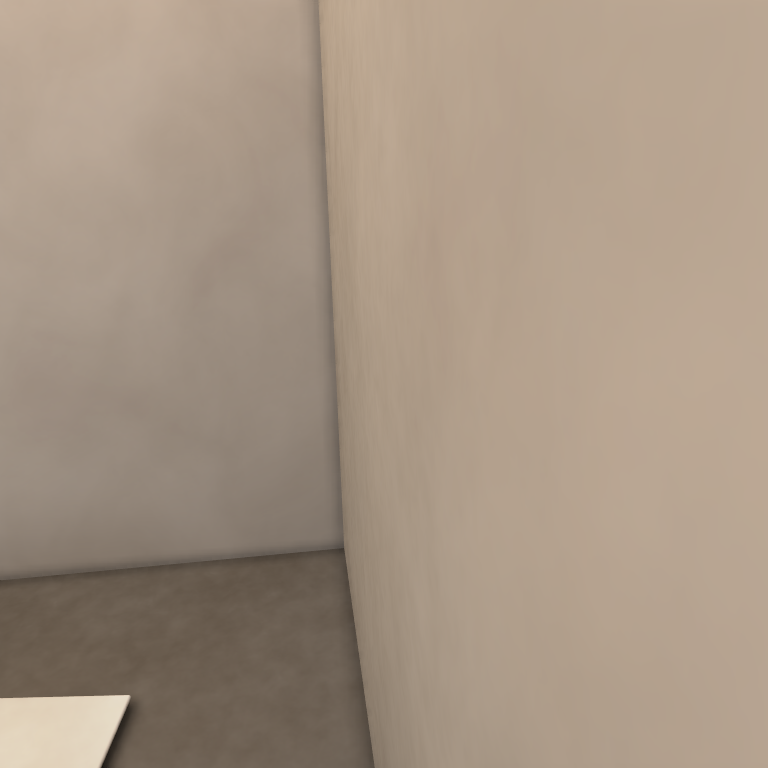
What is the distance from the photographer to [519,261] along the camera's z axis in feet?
0.786

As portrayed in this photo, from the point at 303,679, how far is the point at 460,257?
4.016ft

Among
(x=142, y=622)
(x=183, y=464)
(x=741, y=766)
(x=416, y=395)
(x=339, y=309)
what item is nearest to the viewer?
(x=741, y=766)

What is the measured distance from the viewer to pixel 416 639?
55.6cm

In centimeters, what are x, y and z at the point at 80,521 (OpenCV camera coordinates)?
(-73.6, 33.3, 163.8)

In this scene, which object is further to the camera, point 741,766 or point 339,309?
point 339,309

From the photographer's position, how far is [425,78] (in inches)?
14.85

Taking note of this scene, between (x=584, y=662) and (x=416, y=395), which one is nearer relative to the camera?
(x=584, y=662)

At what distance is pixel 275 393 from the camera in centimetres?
159.2

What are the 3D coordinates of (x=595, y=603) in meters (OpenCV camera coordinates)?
(0.061, 0.063, 0.193)

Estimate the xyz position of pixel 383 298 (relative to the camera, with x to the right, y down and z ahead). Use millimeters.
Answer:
(0, -79, 624)

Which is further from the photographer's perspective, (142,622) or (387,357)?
(142,622)

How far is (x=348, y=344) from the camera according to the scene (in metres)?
1.118

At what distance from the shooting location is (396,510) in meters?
0.631

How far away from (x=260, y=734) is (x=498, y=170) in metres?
1.232

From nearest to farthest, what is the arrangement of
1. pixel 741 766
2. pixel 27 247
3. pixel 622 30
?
1. pixel 741 766
2. pixel 622 30
3. pixel 27 247

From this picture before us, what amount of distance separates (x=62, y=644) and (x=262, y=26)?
134.4 centimetres

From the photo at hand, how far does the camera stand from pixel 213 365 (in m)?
1.548

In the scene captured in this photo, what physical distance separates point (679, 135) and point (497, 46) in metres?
0.135

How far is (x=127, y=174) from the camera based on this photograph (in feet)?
4.544

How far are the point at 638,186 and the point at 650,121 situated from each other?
1.4 centimetres

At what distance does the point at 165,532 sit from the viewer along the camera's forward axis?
5.510 feet

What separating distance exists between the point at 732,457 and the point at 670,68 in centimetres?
8.0
